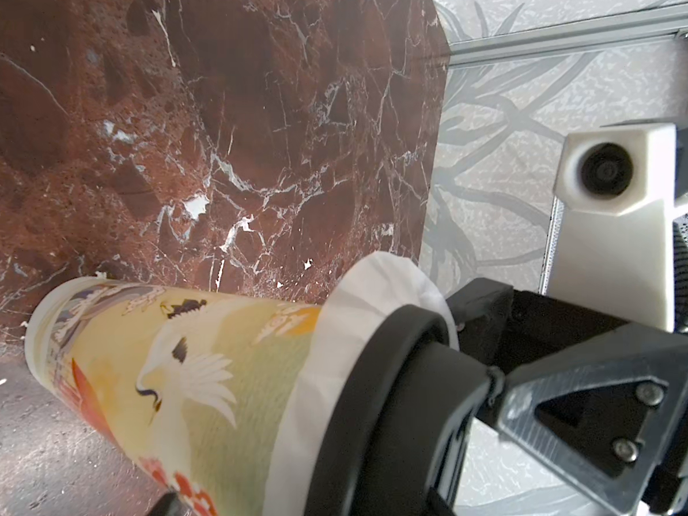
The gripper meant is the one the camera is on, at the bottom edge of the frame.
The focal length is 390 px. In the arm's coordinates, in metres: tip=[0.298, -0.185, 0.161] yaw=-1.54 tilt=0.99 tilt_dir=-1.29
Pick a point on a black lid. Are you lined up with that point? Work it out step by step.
Black lid: pixel (385, 457)
Going straight down, the gripper lands at: (73, 391)
Offset right in the image ~ 0.001 m
Offset up in the image ~ 0.023 m (as if seen from straight overhead; perspective puts the point's pixel below the landing spot)
Image right, in the arm's axes = (cos(yaw), sin(yaw)) = (cos(-1.54), sin(-1.54)) = (0.031, -1.000)
Image up, in the arm's axes = (-sin(yaw), cos(yaw)) = (1.000, 0.031)
Move = offset right * image right + offset up * image up = 0.001 * (0.031, -1.000) + 0.023 * (1.000, 0.031) = (0.023, 0.000) m
Target = tip + move = (0.298, -0.185) + (0.023, 0.000) = (0.321, -0.185) m
Length of the move = sqrt(0.023**2 + 0.000**2) = 0.023 m
Lined up (within 0.02 m)? 0.023 >= 0.02, so no
